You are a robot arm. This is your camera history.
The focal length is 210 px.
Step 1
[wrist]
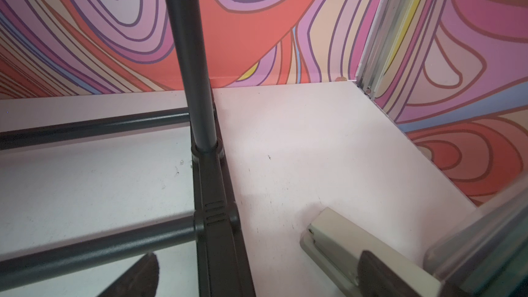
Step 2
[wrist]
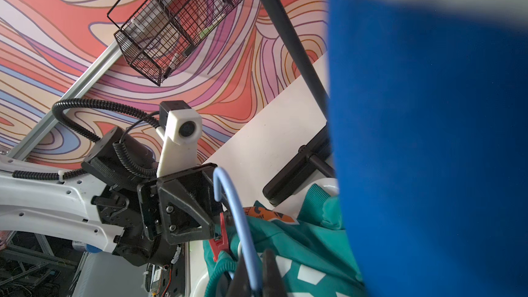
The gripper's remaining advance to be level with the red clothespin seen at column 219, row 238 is eight centimetres.
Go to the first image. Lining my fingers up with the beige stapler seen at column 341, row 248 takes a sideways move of six centimetres right.
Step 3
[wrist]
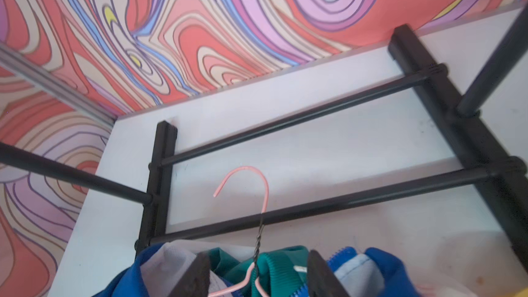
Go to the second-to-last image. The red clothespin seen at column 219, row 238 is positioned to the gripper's left.
